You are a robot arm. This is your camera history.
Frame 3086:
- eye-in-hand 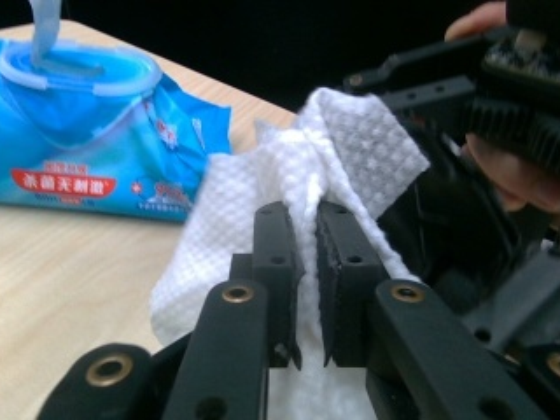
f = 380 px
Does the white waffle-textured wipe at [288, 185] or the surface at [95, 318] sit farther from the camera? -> surface at [95, 318]
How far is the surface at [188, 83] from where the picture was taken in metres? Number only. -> 0.434
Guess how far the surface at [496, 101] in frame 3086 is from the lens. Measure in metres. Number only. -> 0.130
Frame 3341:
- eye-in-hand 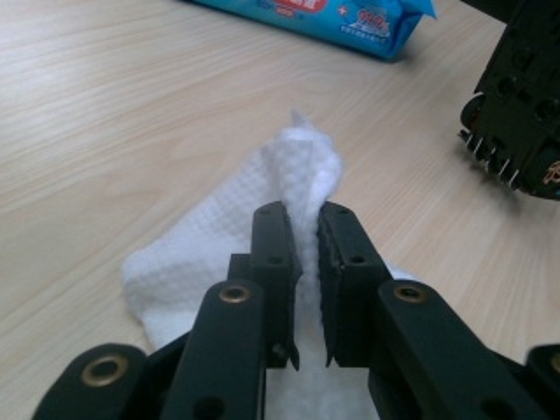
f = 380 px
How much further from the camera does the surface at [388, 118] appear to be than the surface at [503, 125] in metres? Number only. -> 0.041
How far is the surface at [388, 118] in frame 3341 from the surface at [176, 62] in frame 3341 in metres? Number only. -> 0.140
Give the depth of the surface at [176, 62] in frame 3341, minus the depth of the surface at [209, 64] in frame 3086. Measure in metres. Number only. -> -0.803
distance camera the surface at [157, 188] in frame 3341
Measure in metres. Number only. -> 0.171
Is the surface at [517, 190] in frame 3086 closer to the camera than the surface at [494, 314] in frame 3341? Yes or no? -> Yes
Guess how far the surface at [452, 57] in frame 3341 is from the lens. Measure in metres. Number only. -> 0.331
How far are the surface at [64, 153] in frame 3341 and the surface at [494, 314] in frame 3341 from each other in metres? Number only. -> 0.209
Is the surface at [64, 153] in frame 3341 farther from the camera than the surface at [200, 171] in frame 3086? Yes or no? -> No
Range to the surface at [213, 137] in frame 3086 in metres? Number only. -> 0.296
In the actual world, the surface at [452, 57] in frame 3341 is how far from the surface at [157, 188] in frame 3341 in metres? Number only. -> 0.287
